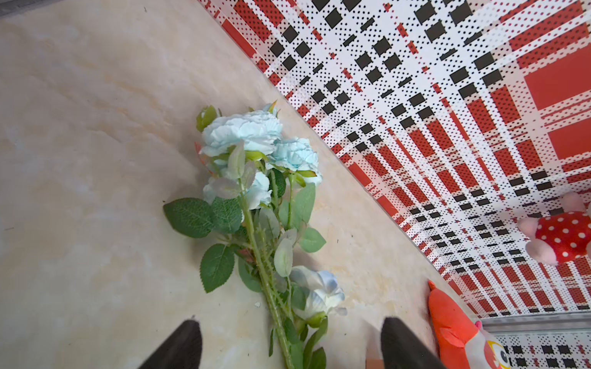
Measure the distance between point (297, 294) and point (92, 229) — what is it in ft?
0.643

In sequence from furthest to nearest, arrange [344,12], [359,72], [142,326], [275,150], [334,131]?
[334,131] → [359,72] → [344,12] → [275,150] → [142,326]

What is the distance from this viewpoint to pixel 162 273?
22.8 centimetres

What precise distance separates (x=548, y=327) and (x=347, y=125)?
81.4 cm

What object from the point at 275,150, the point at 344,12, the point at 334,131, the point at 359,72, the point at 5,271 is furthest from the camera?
the point at 334,131

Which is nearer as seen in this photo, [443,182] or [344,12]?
[344,12]

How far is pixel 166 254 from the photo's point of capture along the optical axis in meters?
0.236

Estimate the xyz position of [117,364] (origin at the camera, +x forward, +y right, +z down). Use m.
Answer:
(0.185, -0.130, 0.122)

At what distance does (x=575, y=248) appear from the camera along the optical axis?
45.8cm

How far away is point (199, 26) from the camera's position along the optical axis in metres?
0.384

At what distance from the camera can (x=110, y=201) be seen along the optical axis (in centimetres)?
22.0

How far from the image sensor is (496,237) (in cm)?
63.8

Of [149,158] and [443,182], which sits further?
[443,182]

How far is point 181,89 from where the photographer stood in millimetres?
320

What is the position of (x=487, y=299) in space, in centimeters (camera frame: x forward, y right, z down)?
(79.5, 57.7, 32.7)

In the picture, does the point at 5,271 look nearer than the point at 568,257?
Yes

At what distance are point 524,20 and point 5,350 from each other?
59.8cm

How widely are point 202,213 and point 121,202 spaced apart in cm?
6.9

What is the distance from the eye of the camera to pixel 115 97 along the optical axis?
0.257 metres

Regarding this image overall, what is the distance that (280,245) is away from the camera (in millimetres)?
261

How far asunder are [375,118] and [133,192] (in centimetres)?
42.7

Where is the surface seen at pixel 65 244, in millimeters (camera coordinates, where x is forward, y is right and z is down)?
(189, -171, 42)

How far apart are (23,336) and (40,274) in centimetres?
3.6
